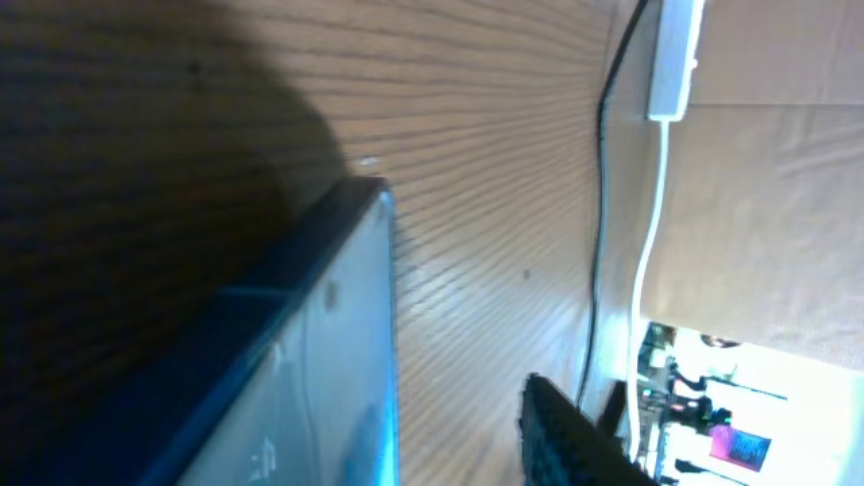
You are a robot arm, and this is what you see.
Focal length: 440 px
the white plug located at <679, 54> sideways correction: right: 8 in
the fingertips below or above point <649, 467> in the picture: above
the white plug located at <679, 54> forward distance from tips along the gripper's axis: 13 in
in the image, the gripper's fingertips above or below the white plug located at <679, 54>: below
